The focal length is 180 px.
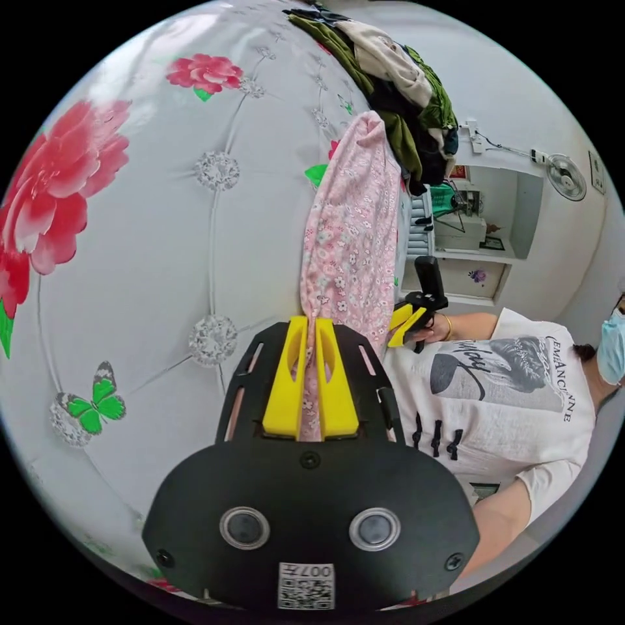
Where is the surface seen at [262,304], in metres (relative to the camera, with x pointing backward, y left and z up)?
(-0.114, 0.033, 0.008)

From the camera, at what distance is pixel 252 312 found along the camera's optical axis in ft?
0.356

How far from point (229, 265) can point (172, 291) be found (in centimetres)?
3.4

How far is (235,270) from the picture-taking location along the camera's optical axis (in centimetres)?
9.5

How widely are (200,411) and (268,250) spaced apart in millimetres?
105

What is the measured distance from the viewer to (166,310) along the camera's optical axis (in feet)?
0.220

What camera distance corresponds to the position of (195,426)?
7.9cm

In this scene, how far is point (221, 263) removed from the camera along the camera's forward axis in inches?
3.45

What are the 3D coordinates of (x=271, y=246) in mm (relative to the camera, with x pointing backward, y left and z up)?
(-114, 28, 47)

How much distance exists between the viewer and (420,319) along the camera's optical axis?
0.275 meters

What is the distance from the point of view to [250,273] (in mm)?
103

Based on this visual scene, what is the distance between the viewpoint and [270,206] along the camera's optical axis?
4.23 inches

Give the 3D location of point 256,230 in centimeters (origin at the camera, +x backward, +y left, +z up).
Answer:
(-10.3, 3.5, 5.4)

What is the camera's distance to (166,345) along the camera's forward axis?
0.068 m
